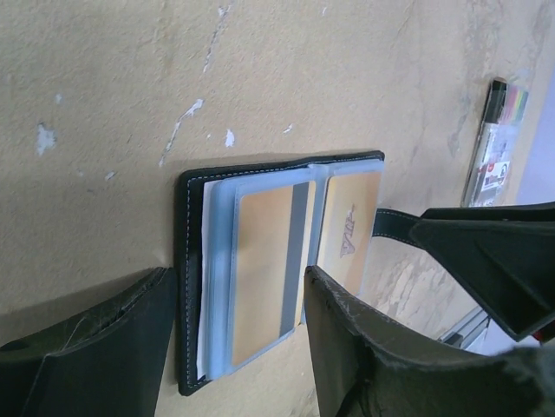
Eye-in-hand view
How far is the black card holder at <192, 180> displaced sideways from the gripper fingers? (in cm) 1.7 to the left
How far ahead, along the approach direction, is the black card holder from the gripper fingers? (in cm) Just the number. 2.3
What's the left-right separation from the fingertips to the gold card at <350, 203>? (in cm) 6.2 to the right
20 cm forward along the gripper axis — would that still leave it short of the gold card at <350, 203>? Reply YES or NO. NO
